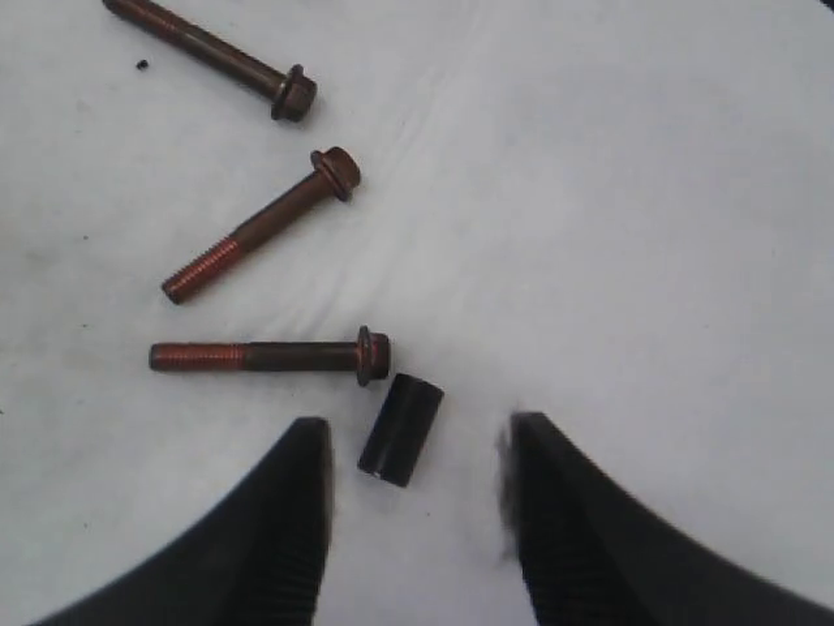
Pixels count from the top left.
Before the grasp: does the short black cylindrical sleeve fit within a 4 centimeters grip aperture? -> Yes
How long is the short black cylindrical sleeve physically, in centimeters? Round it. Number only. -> 3
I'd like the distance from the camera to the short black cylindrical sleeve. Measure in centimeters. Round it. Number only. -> 21
